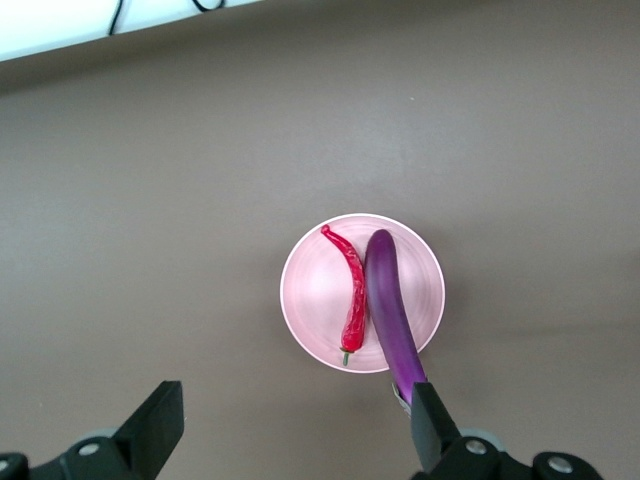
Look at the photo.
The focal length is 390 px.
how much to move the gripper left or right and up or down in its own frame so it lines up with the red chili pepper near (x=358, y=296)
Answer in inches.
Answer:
2.1 inches to the right; 1.1 inches down
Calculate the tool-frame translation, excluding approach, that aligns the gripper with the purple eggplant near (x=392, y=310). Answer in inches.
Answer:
3.4 inches to the right; 1.3 inches down
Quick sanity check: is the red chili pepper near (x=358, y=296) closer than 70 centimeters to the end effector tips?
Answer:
yes
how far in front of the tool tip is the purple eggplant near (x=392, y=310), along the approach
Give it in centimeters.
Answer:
26.3 centimeters
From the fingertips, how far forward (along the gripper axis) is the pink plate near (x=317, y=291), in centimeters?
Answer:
32.1 centimeters
